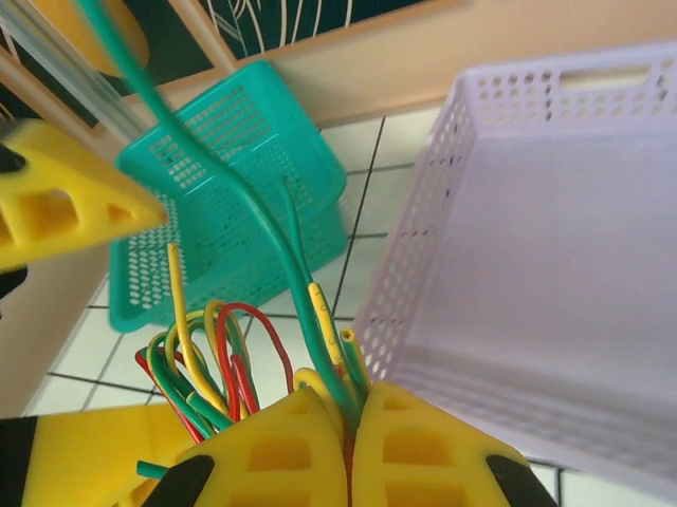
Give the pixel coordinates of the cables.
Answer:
(222,363)

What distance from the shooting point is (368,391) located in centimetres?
8.7

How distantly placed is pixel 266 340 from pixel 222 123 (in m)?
0.355

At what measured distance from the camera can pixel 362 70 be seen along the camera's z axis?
0.554m

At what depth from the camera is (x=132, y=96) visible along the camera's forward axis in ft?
2.297

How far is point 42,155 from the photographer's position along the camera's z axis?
0.085m

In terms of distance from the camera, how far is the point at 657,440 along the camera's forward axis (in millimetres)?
261

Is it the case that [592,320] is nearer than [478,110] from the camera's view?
Yes

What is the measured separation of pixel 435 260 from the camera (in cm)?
39.9

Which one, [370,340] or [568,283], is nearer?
[370,340]

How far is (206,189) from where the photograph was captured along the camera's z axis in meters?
0.641

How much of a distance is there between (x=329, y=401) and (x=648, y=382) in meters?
0.294

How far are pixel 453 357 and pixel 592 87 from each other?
276 mm

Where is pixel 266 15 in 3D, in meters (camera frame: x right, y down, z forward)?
(-0.091, -0.308, 0.525)

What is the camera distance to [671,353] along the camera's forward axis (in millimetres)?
283

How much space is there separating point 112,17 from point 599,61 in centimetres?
61.1

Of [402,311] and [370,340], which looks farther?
[402,311]

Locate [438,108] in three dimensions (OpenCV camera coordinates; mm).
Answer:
(128, -191, 532)
